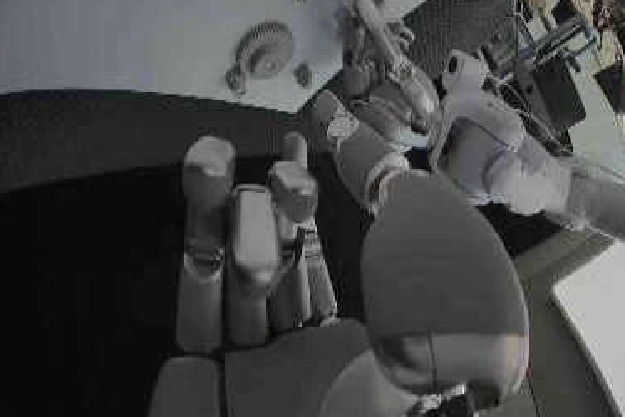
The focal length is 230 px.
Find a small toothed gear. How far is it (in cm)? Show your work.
Pixel: (268, 49)
Endpoints: (244, 72), (287, 29)
Span in pixels = √((287 - 244)² + (72 - 29)²) = 61 px
Real span ≈ 5.3 cm
Depth = focal length · real span / span in pixels = 230 · 5.3 / 61 = 20.0 cm
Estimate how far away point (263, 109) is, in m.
0.32
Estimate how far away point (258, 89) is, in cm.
26.7
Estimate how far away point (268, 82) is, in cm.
26.7
